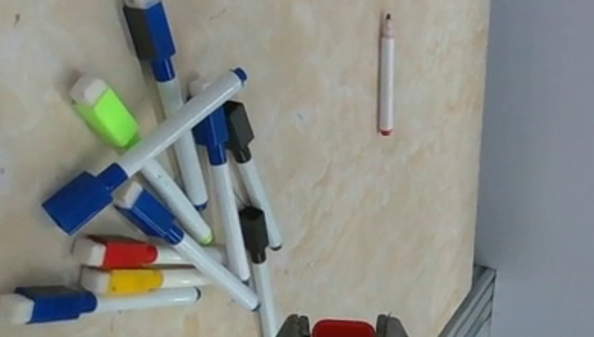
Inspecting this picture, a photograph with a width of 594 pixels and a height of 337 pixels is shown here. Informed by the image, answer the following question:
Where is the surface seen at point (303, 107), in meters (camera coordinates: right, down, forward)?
(0.005, -0.036, 0.404)

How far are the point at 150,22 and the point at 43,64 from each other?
4.6 cm

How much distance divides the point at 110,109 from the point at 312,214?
194mm

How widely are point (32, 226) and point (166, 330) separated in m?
0.11

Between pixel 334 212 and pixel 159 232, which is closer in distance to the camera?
pixel 159 232

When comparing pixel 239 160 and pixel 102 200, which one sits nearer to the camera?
pixel 102 200

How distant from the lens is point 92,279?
28.2 cm

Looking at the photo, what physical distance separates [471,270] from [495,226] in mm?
80

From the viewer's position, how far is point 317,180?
43.3 cm

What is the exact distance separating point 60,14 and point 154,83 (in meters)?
0.06

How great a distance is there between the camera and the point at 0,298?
25.4 centimetres

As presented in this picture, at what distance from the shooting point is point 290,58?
38.2 cm

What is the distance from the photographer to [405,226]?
1.879 feet

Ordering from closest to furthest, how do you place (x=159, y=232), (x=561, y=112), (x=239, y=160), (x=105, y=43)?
1. (x=105, y=43)
2. (x=159, y=232)
3. (x=239, y=160)
4. (x=561, y=112)

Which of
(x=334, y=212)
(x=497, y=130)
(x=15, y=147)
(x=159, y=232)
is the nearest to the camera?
(x=15, y=147)

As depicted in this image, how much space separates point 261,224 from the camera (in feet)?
1.22

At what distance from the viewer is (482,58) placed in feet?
2.08

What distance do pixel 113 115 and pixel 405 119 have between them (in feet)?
0.99

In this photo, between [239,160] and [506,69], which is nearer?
[239,160]

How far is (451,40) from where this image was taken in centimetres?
56.6

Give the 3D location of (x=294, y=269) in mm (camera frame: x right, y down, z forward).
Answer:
(-1, 67, 434)

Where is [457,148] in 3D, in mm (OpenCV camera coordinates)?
(156, -18, 630)

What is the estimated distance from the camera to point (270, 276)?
400 mm
